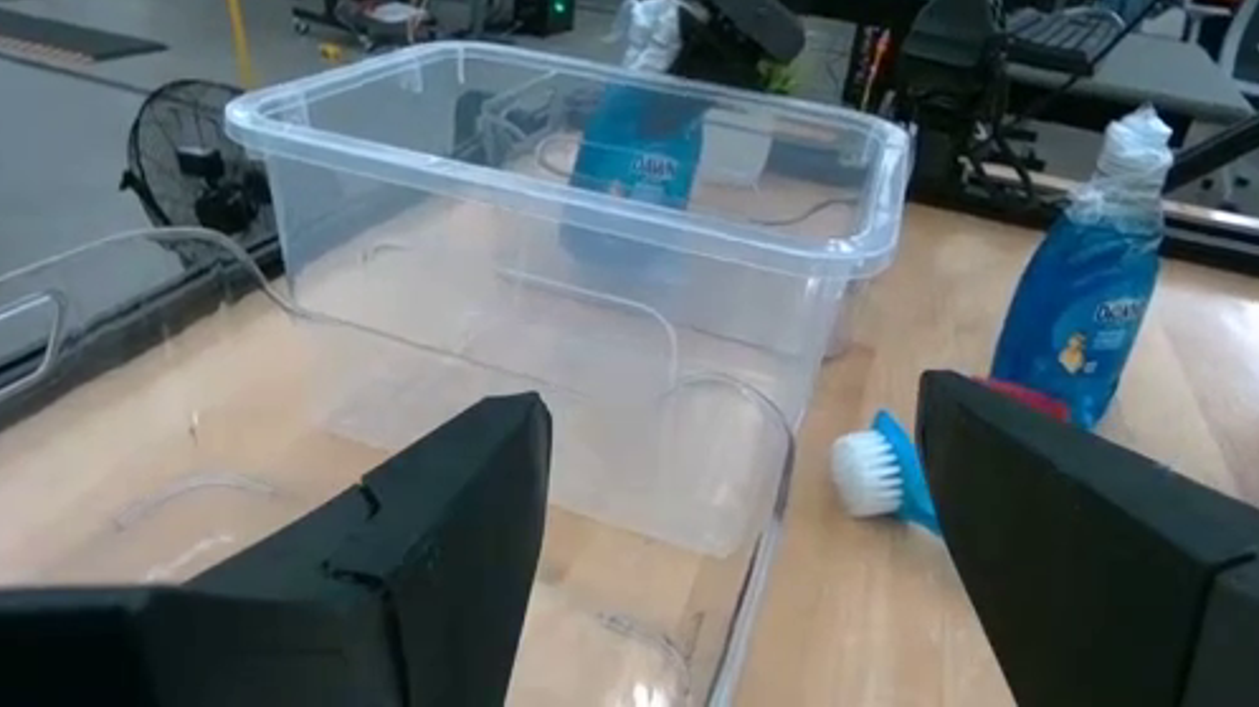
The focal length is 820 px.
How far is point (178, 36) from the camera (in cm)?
388.5
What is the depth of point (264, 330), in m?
0.450
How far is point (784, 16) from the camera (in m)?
0.397
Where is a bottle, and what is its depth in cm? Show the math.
Pixel: (1077, 312)
Edges: (1045, 393), (1154, 114)
Apparent size = √((1154 − 1045)² + (393 − 114)²) = 300 px
True size ≈ 15.0 cm
Depth = focal length × true size ÷ apparent size = 820 × 15.0 ÷ 300 = 41.0 cm
